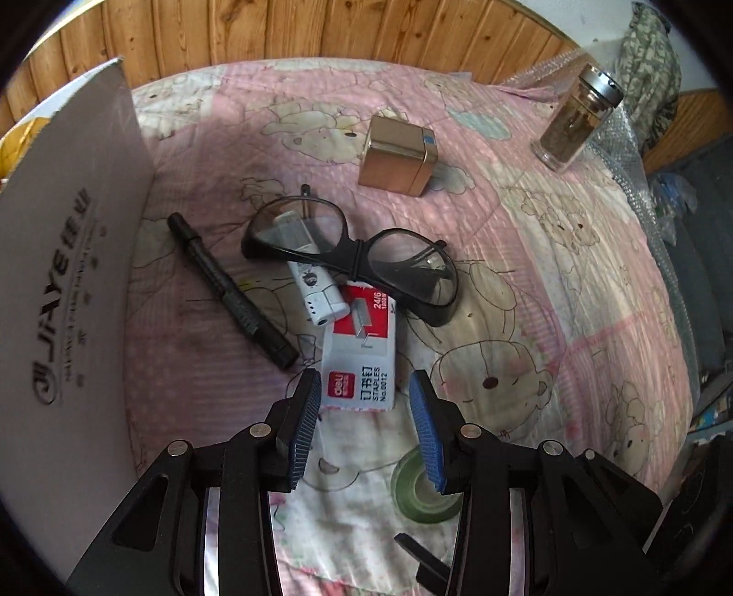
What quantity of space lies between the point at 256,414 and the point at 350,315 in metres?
0.074

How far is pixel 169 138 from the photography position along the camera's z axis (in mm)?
200

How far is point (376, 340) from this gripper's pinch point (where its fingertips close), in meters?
0.024

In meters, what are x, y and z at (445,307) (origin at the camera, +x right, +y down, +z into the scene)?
(0.049, 0.002, 0.161)

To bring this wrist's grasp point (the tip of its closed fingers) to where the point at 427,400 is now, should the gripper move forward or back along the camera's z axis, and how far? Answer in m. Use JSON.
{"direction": "back", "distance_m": 0.036}

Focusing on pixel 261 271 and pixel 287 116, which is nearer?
pixel 261 271

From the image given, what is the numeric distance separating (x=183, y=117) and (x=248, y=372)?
0.293 m

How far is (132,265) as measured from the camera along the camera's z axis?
0.484 ft

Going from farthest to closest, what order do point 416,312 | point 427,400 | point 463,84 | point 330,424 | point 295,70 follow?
point 463,84 → point 295,70 → point 416,312 → point 330,424 → point 427,400

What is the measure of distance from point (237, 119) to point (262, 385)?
0.257 m

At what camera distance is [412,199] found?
0.702 ft

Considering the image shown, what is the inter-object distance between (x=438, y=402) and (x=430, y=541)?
107mm

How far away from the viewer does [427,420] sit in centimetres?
8.6

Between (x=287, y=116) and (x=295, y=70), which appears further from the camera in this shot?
(x=295, y=70)

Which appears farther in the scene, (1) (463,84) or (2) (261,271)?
(1) (463,84)

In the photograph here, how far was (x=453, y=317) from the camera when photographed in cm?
17.7

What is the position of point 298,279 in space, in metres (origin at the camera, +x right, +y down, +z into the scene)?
(-0.035, -0.013, 0.150)

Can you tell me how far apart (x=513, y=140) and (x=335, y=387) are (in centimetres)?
40.7

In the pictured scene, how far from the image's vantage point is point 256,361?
0.472 feet

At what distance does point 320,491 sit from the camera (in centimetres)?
12.2

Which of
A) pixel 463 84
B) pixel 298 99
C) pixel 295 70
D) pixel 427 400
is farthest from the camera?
pixel 463 84

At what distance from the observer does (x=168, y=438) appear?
4.54 inches

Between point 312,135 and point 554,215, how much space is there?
0.274 m

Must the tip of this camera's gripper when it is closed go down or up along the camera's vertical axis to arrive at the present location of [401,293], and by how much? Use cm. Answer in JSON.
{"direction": "up", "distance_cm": 4.1}

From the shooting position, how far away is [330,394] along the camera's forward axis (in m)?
0.131

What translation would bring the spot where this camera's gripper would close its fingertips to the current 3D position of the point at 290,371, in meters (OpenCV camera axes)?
(-0.038, 0.002, 0.015)

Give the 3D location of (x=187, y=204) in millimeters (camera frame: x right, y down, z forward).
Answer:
(-132, -75, 175)
